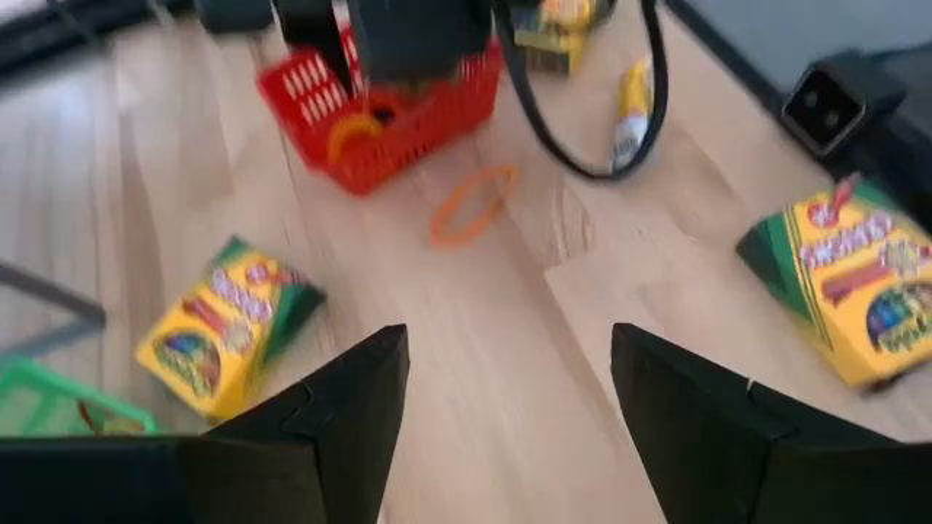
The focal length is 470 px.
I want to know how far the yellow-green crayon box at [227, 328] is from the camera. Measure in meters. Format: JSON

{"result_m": 0.288}

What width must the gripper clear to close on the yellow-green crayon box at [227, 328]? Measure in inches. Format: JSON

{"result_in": 3.8}

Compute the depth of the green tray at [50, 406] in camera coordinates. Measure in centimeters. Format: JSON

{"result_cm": 28.2}

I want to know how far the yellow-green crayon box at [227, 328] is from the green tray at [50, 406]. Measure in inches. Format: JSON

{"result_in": 4.5}

